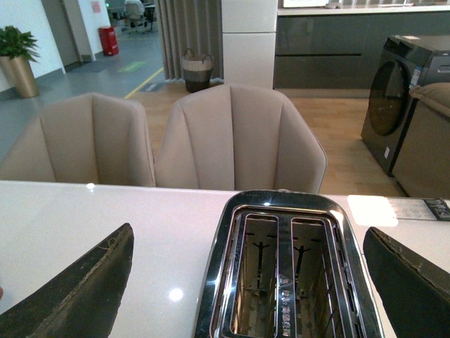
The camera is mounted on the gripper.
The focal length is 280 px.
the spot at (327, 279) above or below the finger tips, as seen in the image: Below.
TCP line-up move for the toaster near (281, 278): 44 mm to the right, 144 mm down.
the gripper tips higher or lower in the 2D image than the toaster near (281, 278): Higher.
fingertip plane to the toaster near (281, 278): 98 mm.
